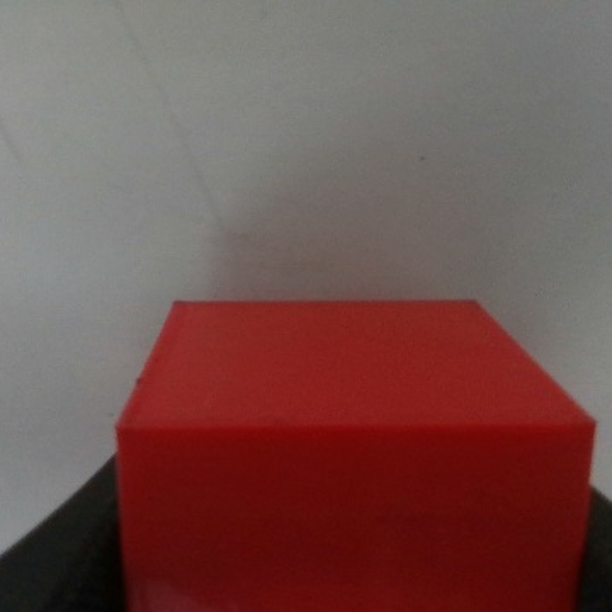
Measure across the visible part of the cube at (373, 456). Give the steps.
Real size ≈ 5.1 cm
Edges: (116, 456), (590, 456)
Size in pixels = 590 − 116 = 474 px
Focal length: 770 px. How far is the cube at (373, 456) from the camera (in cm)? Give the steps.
Depth = focal length × real size ÷ size in pixels = 770 × 5.1 ÷ 474 = 8.3 cm
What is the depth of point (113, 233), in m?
0.125
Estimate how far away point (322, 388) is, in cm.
8.9
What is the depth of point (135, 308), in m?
0.127
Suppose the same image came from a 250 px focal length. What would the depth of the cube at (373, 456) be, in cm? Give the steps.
Depth = focal length × real size ÷ size in pixels = 250 × 5.1 ÷ 474 = 2.7 cm
